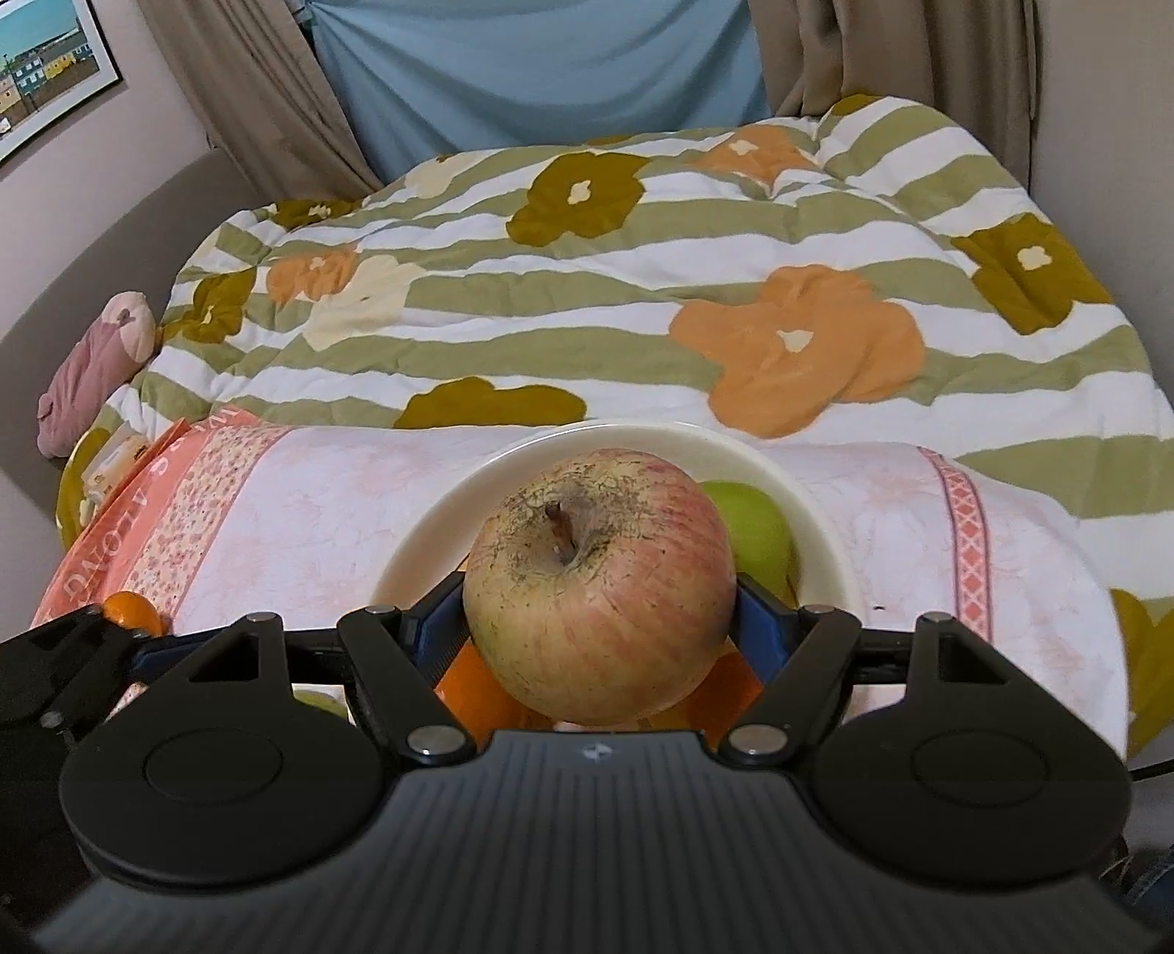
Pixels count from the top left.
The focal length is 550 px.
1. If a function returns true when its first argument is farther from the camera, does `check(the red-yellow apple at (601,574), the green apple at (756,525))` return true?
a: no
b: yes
a: no
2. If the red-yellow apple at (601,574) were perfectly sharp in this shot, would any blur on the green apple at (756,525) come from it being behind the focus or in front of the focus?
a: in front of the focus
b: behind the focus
b: behind the focus
